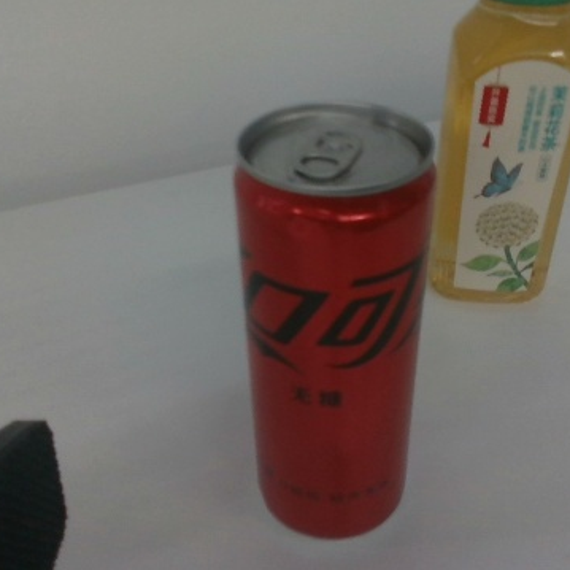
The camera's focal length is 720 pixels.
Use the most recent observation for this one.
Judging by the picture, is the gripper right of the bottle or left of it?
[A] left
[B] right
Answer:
A
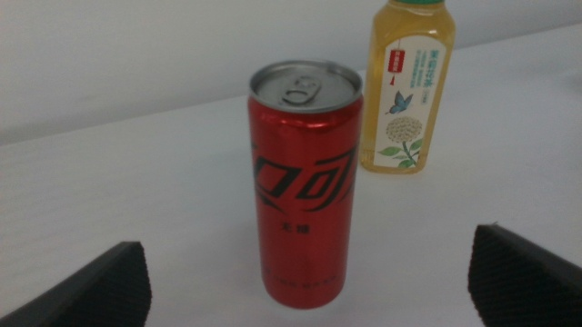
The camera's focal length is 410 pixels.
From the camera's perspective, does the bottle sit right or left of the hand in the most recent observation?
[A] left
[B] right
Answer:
B
